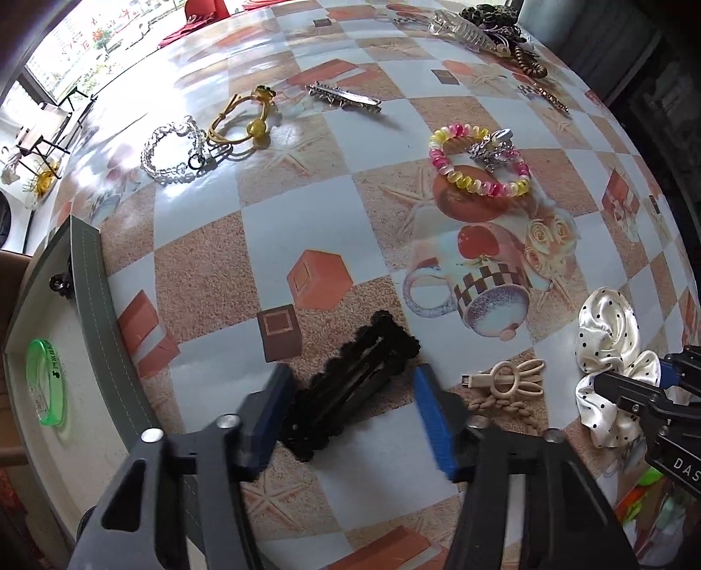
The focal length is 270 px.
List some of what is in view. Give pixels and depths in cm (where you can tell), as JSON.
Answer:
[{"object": "grey tray", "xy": [91, 307]}, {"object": "yellow hair tie", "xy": [245, 119]}, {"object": "silver barrette", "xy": [342, 96], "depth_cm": 15.3}, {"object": "green bangle", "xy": [46, 381]}, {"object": "pink-yellow bead bracelet", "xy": [478, 163]}, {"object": "clear bead bracelet", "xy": [171, 148]}]

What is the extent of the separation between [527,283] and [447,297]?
54 mm

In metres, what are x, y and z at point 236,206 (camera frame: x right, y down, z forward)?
(-0.069, -0.055, 0.143)

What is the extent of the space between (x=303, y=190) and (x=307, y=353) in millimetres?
90

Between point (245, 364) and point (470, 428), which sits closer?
point (470, 428)

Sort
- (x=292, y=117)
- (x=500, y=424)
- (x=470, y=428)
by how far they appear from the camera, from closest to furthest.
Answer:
(x=470, y=428) < (x=500, y=424) < (x=292, y=117)

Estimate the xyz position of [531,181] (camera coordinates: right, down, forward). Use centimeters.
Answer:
(12.8, -8.5, 15.0)

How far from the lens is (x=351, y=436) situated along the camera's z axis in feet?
0.39

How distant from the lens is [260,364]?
126 mm

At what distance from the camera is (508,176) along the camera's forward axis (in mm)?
149

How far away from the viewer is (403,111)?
0.16 m

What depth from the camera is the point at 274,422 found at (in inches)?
3.37

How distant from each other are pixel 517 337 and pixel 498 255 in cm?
4.7

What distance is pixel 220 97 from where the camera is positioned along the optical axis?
6.54 inches

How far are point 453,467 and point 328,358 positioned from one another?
78 millimetres

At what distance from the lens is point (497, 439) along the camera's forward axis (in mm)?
65

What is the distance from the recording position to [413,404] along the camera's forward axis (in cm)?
12.3

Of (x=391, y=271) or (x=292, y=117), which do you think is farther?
(x=292, y=117)
